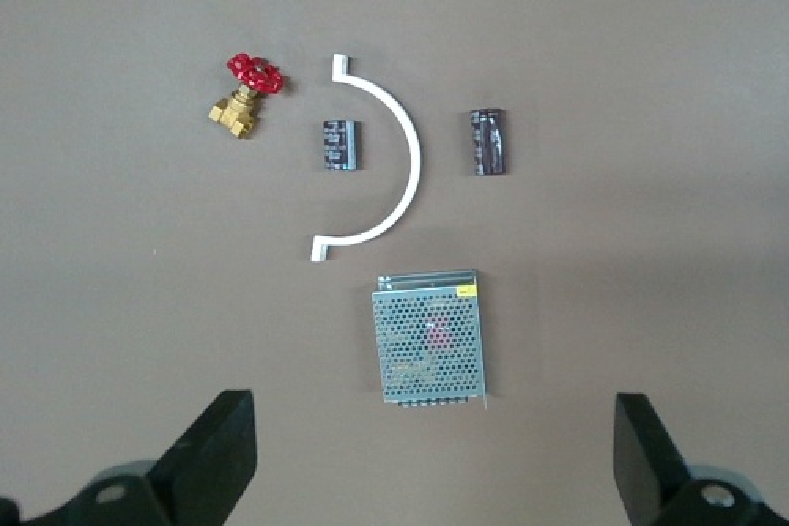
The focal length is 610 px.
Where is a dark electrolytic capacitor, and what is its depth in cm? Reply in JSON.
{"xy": [487, 122], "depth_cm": 57.2}
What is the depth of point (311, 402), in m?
0.626
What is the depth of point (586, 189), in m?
0.598
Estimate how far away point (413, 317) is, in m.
0.576
